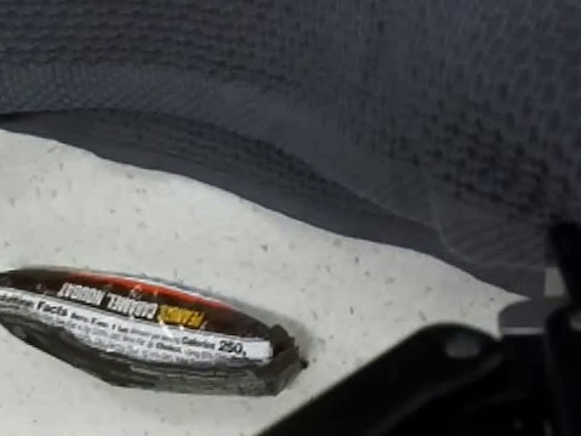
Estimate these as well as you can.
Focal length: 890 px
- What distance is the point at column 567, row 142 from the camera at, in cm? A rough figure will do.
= 16
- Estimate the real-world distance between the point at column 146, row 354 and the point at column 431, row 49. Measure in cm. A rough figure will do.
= 18
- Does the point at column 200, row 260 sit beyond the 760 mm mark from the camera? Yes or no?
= no
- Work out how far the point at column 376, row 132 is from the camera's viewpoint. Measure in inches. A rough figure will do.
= 8
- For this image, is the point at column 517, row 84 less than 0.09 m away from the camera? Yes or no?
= no
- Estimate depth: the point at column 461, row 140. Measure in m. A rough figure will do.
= 0.18
